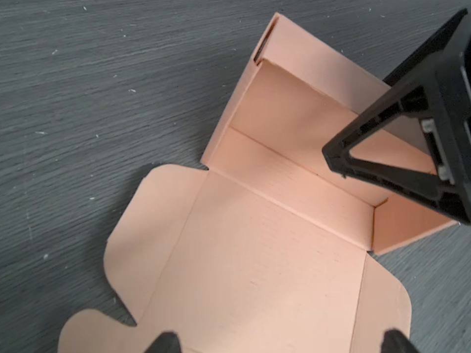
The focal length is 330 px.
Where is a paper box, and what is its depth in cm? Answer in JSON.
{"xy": [240, 264], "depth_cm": 22.3}
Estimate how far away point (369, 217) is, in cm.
27.4
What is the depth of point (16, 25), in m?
0.220
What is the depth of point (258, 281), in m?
0.224
